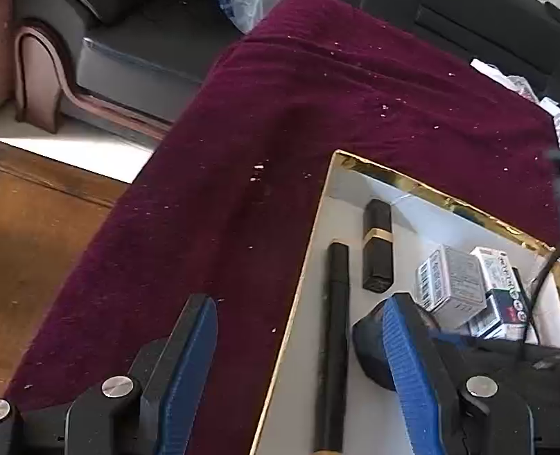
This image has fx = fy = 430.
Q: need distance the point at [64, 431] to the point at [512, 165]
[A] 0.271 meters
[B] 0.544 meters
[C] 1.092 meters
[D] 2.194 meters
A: [B] 0.544 meters
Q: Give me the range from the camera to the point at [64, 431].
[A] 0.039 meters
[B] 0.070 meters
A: [B] 0.070 meters
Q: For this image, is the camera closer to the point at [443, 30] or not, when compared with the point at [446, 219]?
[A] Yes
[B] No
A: [B] No
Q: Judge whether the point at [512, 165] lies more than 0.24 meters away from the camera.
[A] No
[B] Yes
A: [B] Yes
